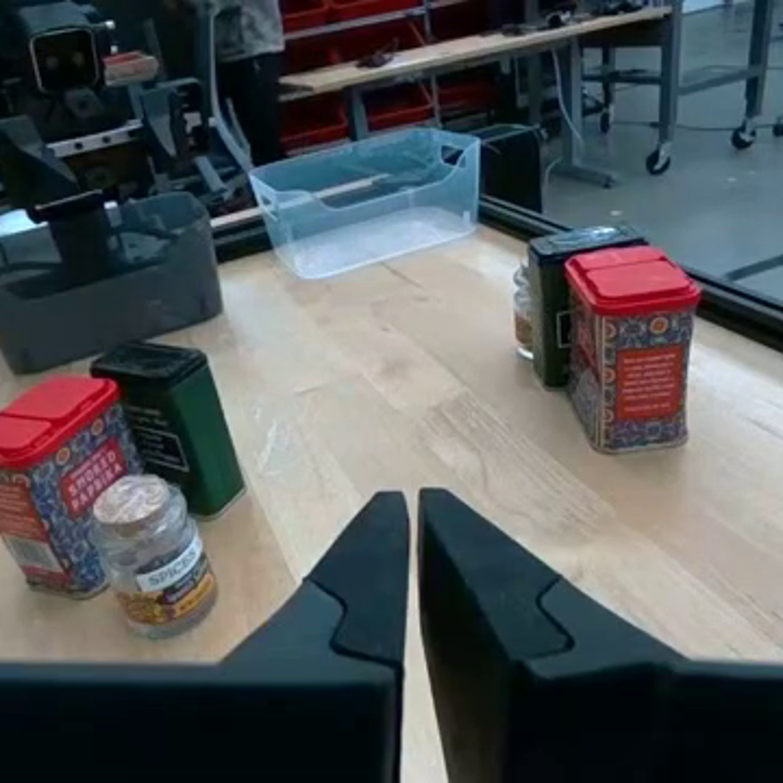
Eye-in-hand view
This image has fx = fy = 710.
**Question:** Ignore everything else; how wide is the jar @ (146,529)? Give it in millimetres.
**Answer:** Around 36 mm

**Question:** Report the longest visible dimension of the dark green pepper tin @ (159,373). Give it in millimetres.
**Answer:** Around 93 mm

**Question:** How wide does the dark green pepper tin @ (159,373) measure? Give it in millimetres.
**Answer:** Around 46 mm

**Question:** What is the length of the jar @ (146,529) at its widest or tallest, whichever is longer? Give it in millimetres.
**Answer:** Around 68 mm

